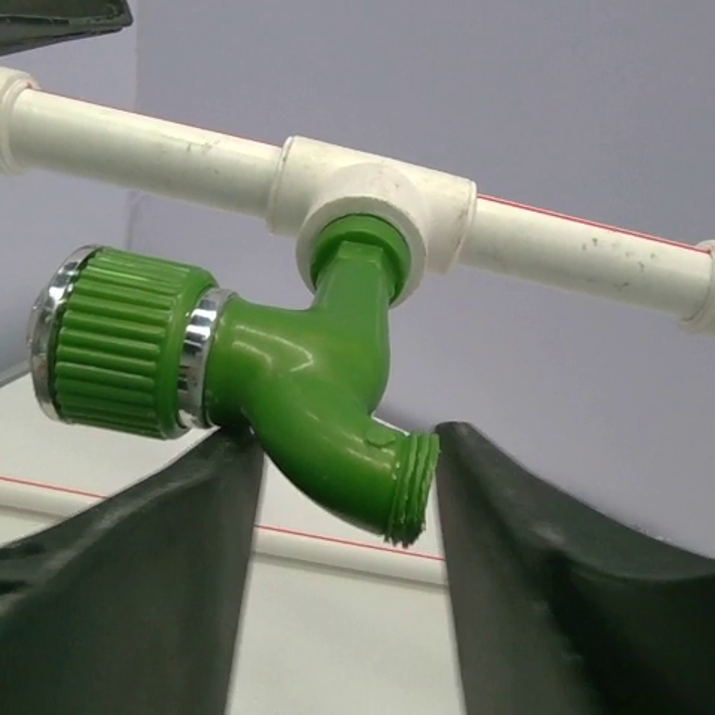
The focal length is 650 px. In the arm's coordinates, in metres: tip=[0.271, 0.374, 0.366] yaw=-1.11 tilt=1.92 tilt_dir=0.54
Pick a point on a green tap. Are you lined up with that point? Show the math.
Green tap: at (313, 373)
Going straight down, the gripper lands at: (347, 433)
Gap right in the picture: about -0.012 m
Gap up in the picture: about -0.015 m, after correcting for the viewing angle (in raw pixels, the point is above the landing spot)
Picture right, in the arm's axes = (cos(yaw), sin(yaw)) = (cos(-1.11), sin(-1.11)) = (0.445, -0.896)
Picture up, in the arm's axes = (-sin(yaw), cos(yaw)) = (0.896, 0.445)
Move = gap right * picture right + gap up * picture up = -0.012 * (0.445, -0.896) + (-0.015) * (0.896, 0.445) = (-0.019, 0.004) m
Goal = tip + move = (0.271, 0.374) + (-0.019, 0.004) = (0.252, 0.378) m
Distance to move = sqrt((-0.019)^2 + 0.004^2) = 0.019 m
Lined up (within 0.02 m)? 0.019 < 0.02, so yes
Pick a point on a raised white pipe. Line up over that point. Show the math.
Raised white pipe: at (149, 137)
Going straight down, the gripper lands at: (347, 433)
Gap right in the picture: about -0.073 m
Gap up in the picture: about 0.087 m
Picture right, in the arm's axes = (cos(yaw), sin(yaw)) = (cos(-1.11), sin(-1.11)) = (0.445, -0.896)
Picture up, in the arm's axes = (-sin(yaw), cos(yaw)) = (0.896, 0.445)
Move = gap right * picture right + gap up * picture up = -0.073 * (0.445, -0.896) + 0.087 * (0.896, 0.445) = (0.045, 0.104) m
Goal = tip + move = (0.271, 0.374) + (0.045, 0.104) = (0.316, 0.478) m
Distance to move = sqrt(0.045^2 + 0.104^2) = 0.113 m
Lined up to begin with (within 0.02 m)? 0.113 >= 0.02, so no
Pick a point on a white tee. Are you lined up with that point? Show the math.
White tee: at (373, 201)
Going straight down, the gripper lands at: (347, 433)
Gap right in the picture: about -0.002 m
Gap up in the picture: about 0.051 m
Picture right, in the arm's axes = (cos(yaw), sin(yaw)) = (cos(-1.11), sin(-1.11)) = (0.445, -0.896)
Picture up, in the arm's axes = (-sin(yaw), cos(yaw)) = (0.896, 0.445)
Move = gap right * picture right + gap up * picture up = -0.002 * (0.445, -0.896) + 0.051 * (0.896, 0.445) = (0.045, 0.024) m
Goal = tip + move = (0.271, 0.374) + (0.045, 0.024) = (0.316, 0.398) m
Distance to move = sqrt(0.045^2 + 0.024^2) = 0.051 m
Lined up (within 0.02 m)? 0.051 >= 0.02, so no
